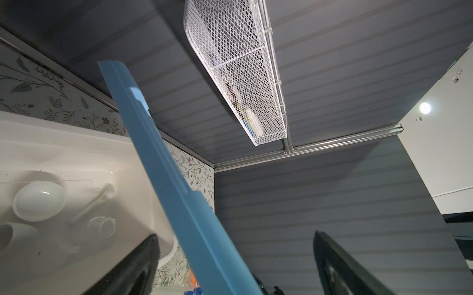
Determine whether the white rod at pixel <94, 201> is within 30 centimetres of the end-effector fingertips. True or false?
=> false
